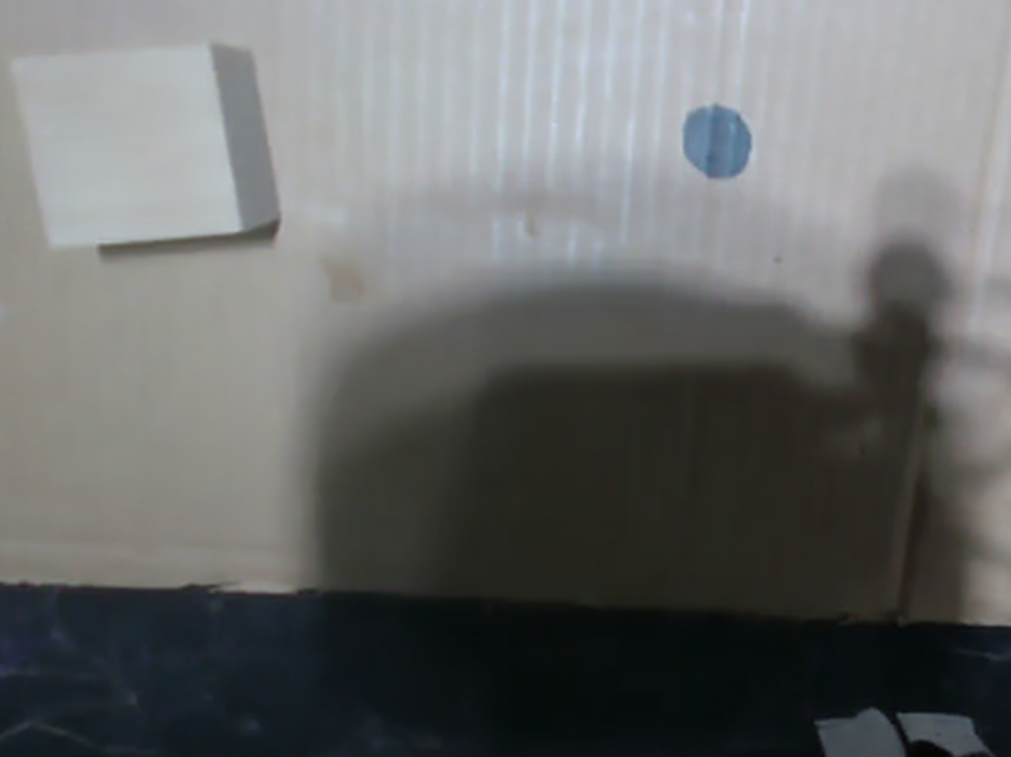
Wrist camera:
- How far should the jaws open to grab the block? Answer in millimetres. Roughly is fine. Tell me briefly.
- To grasp the block, the gripper must open about 61 millimetres.
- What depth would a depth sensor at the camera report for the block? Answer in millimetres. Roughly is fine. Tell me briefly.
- From where the picture was taken, the block is about 319 millimetres away.
